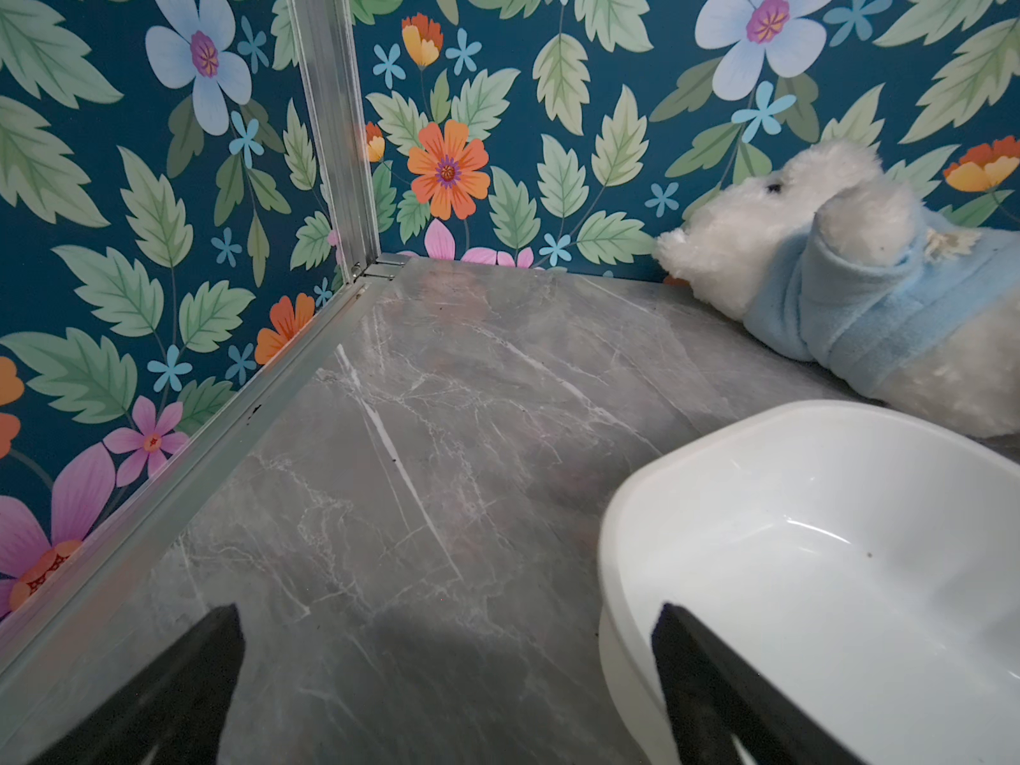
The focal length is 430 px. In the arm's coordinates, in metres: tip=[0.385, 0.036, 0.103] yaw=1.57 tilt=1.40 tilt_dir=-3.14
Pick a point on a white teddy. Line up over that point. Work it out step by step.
White teddy: pixel (855, 286)
Spot straight below the gripper: (462, 761)
Error right in the picture ≈ 0.204 m
Error up in the picture ≈ 0.156 m
Picture right, in the arm's axes = (cos(yaw), sin(yaw)) = (cos(1.57), sin(1.57)) = (0.001, 1.000)
Picture up, in the arm's axes = (-sin(yaw), cos(yaw)) = (-1.000, 0.001)
Move = error right · picture right + error up · picture up = 0.204 · (0.001, 1.000) + 0.156 · (-1.000, 0.001) = (-0.156, 0.204) m
Goal = tip + move = (0.385, 0.036) + (-0.156, 0.204) = (0.229, 0.240) m
Distance to move = √((-0.156)² + 0.204²) = 0.257 m
Already lined up (within 0.02 m)? 0.257 ≥ 0.02, so no
